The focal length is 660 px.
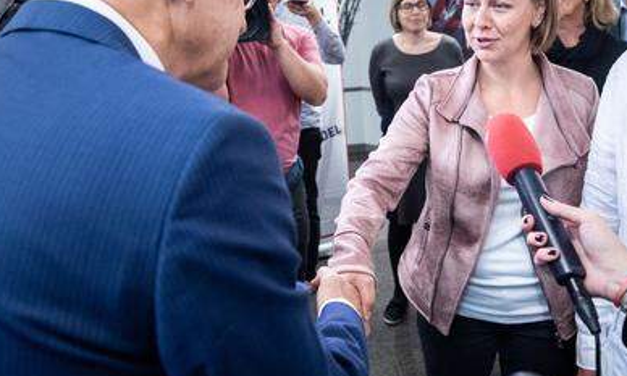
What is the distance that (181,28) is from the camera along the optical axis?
2.90ft

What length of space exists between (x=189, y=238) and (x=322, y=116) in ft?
11.7

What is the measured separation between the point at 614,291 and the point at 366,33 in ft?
23.1

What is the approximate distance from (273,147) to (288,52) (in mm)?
1783

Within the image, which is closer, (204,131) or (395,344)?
(204,131)

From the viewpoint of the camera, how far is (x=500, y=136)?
1.26m

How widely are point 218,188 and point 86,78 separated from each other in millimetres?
192

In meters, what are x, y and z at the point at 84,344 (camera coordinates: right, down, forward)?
(-0.23, 0.16, 0.69)

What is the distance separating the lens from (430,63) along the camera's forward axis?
391cm

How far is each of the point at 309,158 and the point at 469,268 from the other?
211 centimetres

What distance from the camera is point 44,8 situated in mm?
799

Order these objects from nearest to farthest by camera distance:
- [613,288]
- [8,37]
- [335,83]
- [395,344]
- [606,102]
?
[8,37] → [613,288] → [606,102] → [395,344] → [335,83]

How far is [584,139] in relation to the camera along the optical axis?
63.5 inches

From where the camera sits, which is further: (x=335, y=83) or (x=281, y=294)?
(x=335, y=83)

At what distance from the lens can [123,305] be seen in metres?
0.67

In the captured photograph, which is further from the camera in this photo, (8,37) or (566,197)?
(566,197)

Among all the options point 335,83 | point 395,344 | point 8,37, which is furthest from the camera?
point 335,83

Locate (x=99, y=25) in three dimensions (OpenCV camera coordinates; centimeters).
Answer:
(-25, -19, 78)

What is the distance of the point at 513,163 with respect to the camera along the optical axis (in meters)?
1.23

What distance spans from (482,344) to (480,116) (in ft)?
1.89

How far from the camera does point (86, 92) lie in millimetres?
697

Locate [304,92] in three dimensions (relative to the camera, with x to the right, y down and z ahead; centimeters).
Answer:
(-3, -38, 259)

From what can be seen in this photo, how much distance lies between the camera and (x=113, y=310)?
0.68 meters
